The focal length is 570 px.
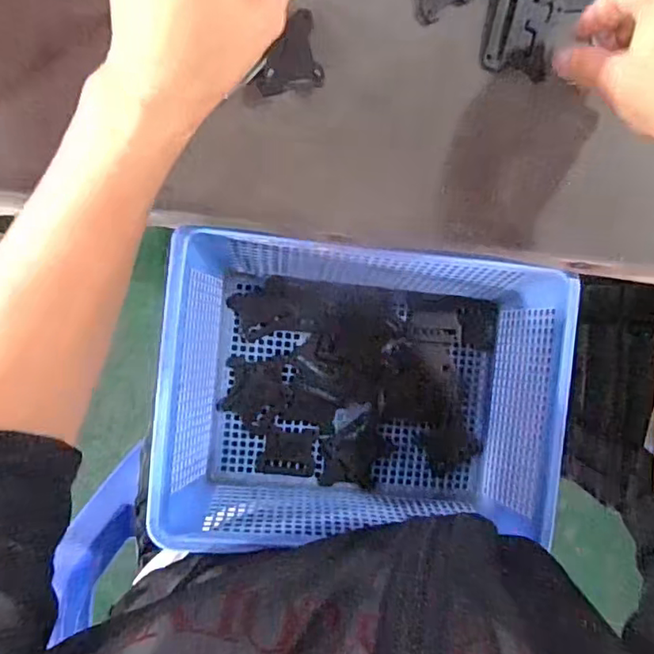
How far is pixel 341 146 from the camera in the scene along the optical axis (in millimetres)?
386

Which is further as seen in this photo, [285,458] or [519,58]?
[285,458]

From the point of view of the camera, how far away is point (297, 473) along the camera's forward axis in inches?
20.13

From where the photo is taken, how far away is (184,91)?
264mm

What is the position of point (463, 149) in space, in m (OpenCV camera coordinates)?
(0.093, -0.119, 0.388)

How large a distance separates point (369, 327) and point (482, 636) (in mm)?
304

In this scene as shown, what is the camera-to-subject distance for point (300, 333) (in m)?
0.514

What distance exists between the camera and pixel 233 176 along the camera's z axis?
37.9 cm

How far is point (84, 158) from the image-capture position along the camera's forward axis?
0.887 ft

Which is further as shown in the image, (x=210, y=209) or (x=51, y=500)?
(x=210, y=209)

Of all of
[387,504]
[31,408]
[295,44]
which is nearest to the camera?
[31,408]

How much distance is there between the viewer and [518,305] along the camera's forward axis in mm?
494

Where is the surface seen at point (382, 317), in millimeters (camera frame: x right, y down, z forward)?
(51, -8, 517)

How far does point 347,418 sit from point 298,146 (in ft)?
0.795

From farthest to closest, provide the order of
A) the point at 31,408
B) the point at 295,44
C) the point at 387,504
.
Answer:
the point at 387,504
the point at 295,44
the point at 31,408

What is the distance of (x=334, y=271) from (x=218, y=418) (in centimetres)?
16.5

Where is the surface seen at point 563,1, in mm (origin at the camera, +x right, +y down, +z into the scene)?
(154, -211, 378)

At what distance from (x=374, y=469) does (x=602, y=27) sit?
0.373 meters

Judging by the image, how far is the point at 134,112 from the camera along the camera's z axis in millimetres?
261

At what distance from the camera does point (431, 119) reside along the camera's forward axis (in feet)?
1.266

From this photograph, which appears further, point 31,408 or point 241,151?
point 241,151

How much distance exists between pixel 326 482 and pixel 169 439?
162 millimetres

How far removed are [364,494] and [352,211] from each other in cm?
25.7
